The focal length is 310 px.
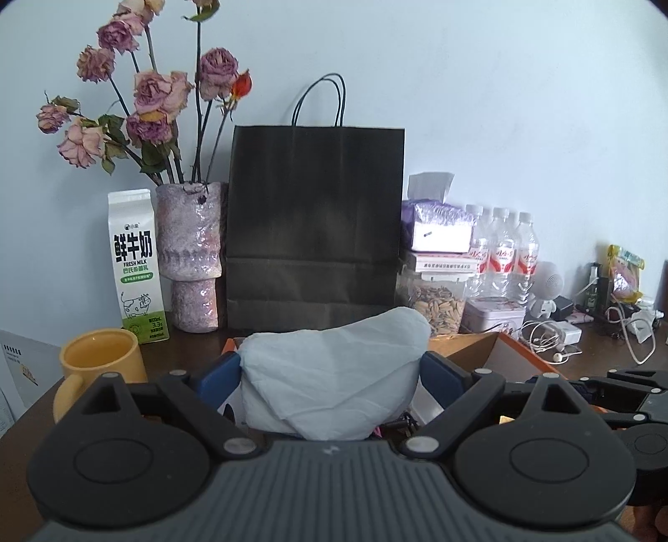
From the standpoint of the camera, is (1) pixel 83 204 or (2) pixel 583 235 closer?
(1) pixel 83 204

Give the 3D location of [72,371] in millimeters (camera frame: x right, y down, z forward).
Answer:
(-240, 86, 203)

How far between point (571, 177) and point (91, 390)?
0.816 m

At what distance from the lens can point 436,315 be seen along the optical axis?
465 mm

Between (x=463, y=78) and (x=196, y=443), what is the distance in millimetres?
659

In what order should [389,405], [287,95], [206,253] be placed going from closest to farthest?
[389,405]
[206,253]
[287,95]

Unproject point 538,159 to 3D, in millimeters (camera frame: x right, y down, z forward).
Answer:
(438, -251, 519)

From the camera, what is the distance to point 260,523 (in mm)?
37

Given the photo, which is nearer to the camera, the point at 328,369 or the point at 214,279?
the point at 328,369

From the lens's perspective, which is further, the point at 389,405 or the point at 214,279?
the point at 214,279

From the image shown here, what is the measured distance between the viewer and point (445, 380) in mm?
115

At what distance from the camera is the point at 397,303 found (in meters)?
0.491

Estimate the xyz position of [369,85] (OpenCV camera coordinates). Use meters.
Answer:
(0.068, -0.344, 0.477)

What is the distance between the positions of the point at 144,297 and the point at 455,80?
660 millimetres

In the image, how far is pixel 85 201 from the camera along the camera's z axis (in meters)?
0.505

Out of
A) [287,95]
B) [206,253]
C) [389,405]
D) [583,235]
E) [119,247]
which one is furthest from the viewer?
[583,235]

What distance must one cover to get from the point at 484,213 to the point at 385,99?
28.0 centimetres

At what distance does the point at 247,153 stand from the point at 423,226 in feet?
0.887

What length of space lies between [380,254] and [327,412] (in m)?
0.341

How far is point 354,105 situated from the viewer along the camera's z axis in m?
0.487

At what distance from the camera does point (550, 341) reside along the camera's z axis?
45.5 cm

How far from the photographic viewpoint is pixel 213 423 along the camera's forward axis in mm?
67

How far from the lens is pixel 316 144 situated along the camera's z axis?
0.419 metres
